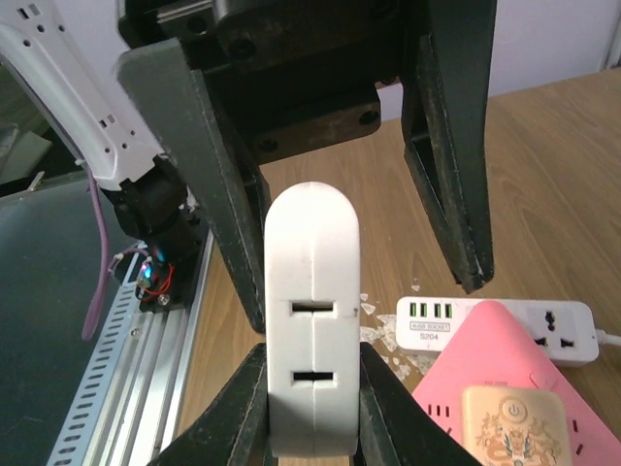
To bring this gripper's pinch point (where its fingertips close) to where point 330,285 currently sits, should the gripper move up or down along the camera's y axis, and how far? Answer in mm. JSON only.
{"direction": "up", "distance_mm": 24}

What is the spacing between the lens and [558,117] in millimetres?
577

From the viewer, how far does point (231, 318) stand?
44.4 cm

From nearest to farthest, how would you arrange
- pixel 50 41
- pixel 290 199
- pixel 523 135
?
pixel 290 199 → pixel 50 41 → pixel 523 135

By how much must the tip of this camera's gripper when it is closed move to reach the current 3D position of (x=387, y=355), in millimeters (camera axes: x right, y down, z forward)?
(73, 85, 273)

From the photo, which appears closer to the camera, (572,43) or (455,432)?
(455,432)

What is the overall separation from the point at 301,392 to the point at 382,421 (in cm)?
1.5

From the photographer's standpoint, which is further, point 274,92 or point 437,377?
point 437,377

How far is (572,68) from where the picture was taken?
696 millimetres

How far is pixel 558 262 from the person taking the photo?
39.7 cm

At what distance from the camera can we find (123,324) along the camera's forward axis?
1.556 ft

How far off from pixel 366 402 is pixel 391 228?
0.430 meters

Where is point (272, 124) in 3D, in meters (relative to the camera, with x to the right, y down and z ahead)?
(-0.015, -0.040, 0.139)

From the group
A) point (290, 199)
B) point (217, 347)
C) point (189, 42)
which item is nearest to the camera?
point (290, 199)

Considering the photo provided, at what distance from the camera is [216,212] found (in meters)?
0.093

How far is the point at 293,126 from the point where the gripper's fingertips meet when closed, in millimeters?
84

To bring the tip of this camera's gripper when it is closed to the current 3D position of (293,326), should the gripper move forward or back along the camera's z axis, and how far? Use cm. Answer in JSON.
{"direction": "back", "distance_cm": 3.0}

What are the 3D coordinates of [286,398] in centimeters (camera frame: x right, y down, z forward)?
(-0.4, 2.9, 6.7)

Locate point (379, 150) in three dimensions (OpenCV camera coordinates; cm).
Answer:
(11.1, -13.7, 62.3)

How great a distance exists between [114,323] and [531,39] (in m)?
0.801

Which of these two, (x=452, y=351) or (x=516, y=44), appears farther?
(x=516, y=44)

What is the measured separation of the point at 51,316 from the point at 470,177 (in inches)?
23.34

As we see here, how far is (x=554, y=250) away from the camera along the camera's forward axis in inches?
16.10

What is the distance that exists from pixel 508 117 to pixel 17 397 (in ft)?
2.541

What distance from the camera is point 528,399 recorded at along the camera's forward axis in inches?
8.83

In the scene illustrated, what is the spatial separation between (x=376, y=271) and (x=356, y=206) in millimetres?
124

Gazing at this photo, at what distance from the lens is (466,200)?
0.088 meters
